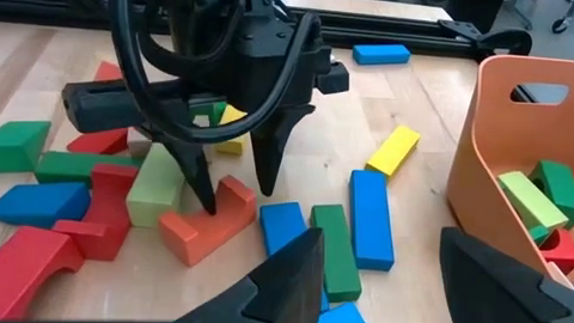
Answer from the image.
1. Forward distance along the gripper's pointing direction, fingertips to the yellow block?
25.1 cm
2. left or right of the jaws: the yellow block
Right
